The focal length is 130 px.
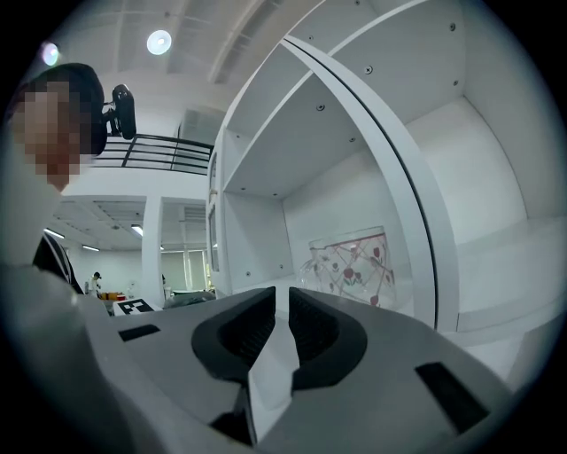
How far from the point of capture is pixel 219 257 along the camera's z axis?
376mm

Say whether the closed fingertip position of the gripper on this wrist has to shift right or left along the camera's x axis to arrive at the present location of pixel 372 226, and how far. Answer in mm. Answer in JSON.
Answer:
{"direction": "right", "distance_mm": 219}

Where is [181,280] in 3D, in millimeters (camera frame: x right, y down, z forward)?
(-4115, 2222, 4372)

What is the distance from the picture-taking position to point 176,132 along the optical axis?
81.91 inches

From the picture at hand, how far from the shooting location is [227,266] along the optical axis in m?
0.352

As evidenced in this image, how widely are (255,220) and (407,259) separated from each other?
1.435 ft

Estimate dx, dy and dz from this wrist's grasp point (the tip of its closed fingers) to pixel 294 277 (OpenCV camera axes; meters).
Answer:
(0.043, 0.131, 0.342)

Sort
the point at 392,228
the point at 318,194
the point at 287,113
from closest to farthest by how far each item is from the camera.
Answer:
the point at 287,113, the point at 392,228, the point at 318,194

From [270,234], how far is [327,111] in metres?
0.388

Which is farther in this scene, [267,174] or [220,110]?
[220,110]

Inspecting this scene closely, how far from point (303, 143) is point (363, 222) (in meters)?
0.235

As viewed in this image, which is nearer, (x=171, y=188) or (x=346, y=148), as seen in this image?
(x=346, y=148)

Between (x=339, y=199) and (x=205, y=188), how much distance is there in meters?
2.135

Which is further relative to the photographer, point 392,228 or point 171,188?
point 171,188

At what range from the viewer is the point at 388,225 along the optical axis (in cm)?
26.0

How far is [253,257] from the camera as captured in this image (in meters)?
0.408

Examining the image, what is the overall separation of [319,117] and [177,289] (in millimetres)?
6441

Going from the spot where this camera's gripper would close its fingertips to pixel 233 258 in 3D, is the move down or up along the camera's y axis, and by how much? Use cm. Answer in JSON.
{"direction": "down", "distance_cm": 4.3}

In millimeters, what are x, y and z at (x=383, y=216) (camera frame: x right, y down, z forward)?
(229, -19, 269)

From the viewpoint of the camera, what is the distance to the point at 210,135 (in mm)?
2864

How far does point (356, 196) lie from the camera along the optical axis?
0.318 m

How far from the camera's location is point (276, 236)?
0.487 m

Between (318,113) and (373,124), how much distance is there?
165mm

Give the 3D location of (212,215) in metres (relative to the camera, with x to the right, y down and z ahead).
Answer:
(-0.308, -0.043, 0.533)

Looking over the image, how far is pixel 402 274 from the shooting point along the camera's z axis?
0.758ft

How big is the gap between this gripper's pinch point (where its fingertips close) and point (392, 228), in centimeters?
29.2

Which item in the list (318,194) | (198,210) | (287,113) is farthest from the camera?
(198,210)
